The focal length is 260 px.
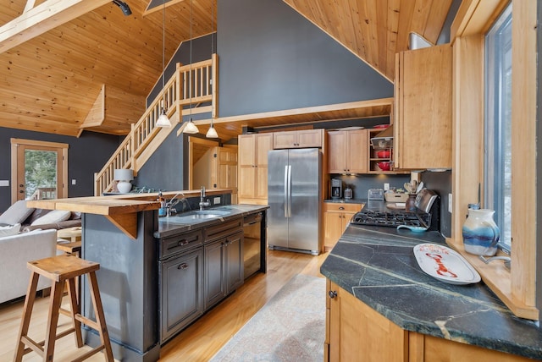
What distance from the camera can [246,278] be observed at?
10.8 ft

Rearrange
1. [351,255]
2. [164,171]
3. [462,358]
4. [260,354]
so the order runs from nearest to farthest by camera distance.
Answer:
1. [462,358]
2. [351,255]
3. [260,354]
4. [164,171]

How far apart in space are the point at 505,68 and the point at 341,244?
1.22 meters

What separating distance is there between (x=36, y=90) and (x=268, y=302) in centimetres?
670

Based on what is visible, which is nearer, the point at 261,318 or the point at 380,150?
the point at 261,318

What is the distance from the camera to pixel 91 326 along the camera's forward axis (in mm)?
1907

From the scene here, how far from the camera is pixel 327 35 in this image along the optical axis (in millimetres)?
4512

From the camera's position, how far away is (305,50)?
4.72 metres

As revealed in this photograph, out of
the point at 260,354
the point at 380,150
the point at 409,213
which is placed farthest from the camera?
the point at 380,150

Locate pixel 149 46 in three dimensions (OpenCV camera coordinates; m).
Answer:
(-3.12, -3.47, 6.73)

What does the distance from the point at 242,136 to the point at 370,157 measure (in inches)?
96.4

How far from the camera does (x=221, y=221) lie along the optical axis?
8.27 feet

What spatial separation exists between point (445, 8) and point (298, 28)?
11.4ft

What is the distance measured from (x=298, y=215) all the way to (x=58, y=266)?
338cm

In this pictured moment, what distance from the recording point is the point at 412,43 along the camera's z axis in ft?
7.75

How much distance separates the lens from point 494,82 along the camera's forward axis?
4.51 ft

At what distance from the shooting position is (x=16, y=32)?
305 centimetres

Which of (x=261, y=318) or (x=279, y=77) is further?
(x=279, y=77)

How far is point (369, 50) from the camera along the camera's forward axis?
3.65m

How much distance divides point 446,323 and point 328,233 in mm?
3913

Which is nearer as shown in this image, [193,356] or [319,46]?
[193,356]

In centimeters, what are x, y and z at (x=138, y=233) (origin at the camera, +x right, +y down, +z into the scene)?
(-92, 37, 182)

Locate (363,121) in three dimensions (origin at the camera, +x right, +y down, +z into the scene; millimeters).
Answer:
(1724, -1110, 4879)
